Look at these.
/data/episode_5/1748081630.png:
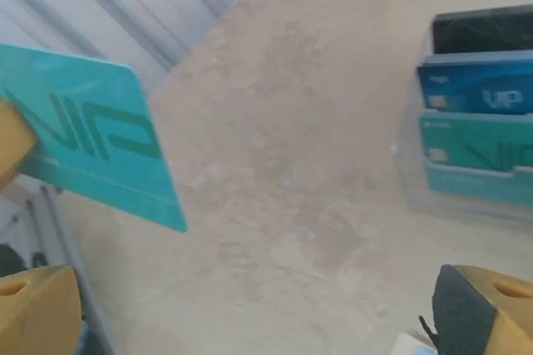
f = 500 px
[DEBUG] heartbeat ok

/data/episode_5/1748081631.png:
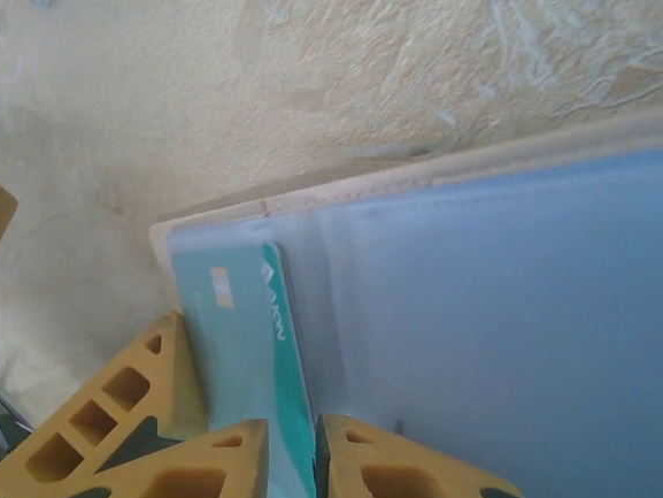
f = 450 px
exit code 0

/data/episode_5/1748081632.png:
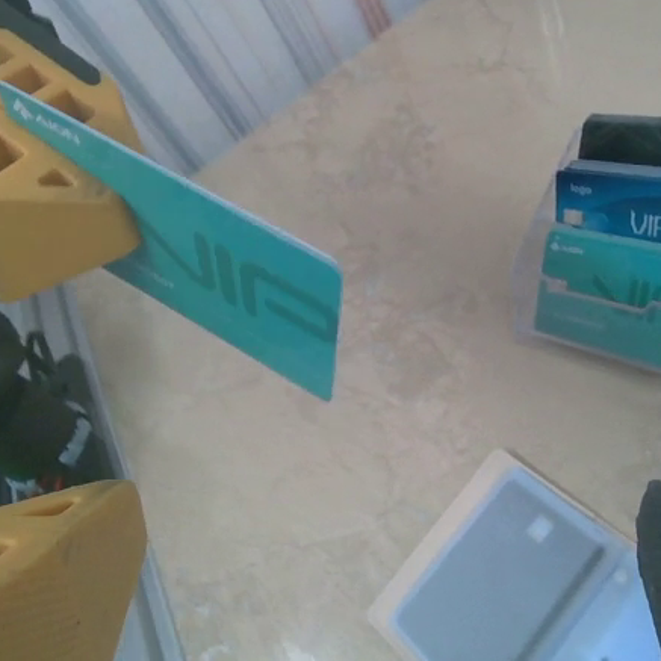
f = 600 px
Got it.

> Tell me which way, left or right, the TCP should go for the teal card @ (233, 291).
It's left for the teal card @ (233, 291).
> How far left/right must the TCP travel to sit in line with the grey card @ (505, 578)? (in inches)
2.0 inches right to line up with the grey card @ (505, 578).
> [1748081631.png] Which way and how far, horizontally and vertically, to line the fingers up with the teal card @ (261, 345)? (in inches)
Slide 0.4 inches left and 0.2 inches up.
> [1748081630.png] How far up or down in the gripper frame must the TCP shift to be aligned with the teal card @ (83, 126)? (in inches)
Just 0.4 inches up.
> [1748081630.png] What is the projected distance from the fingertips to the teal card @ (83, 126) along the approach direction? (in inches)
Roughly 1.9 inches.
